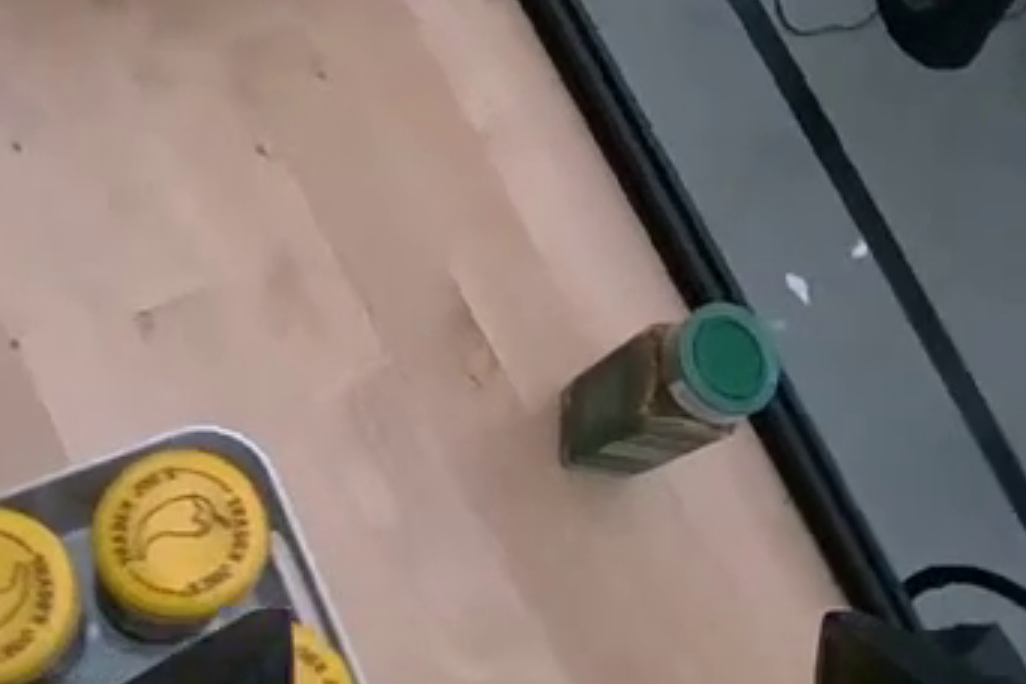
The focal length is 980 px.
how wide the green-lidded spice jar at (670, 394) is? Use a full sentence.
The green-lidded spice jar at (670, 394) measures 0.052 m across.
